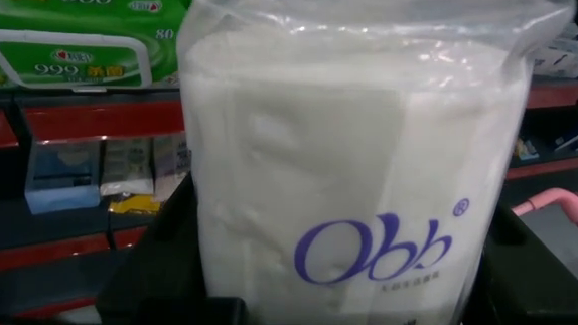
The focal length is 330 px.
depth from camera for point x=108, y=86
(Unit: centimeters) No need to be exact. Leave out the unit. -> 32
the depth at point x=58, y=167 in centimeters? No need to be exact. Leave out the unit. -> 66
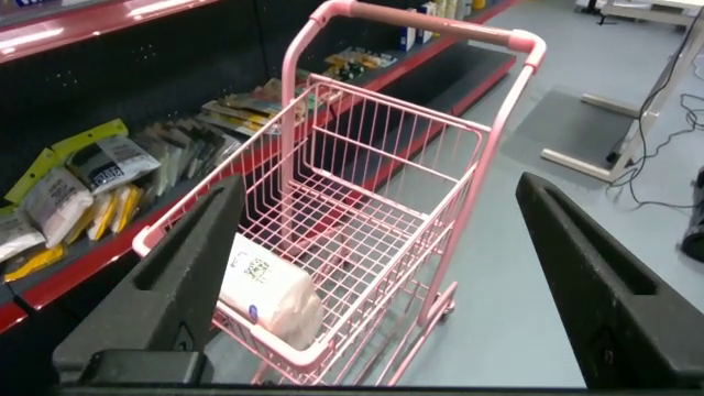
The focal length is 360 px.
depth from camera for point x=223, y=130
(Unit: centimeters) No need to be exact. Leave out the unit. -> 104
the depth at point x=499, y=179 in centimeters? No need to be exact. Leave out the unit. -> 166
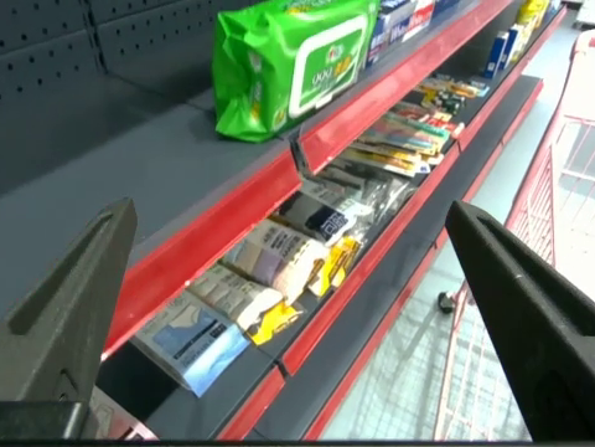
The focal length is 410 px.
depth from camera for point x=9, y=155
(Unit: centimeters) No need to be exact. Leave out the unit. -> 38
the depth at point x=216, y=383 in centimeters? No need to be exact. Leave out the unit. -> 64
